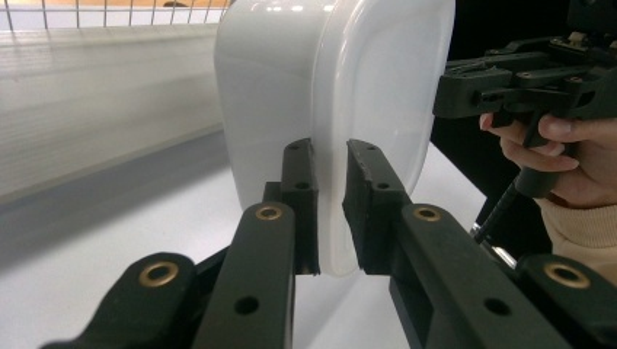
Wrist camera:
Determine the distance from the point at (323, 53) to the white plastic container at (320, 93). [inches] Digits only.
0.5
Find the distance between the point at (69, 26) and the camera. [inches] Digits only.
12.2
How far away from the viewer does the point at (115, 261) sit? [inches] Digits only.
8.9
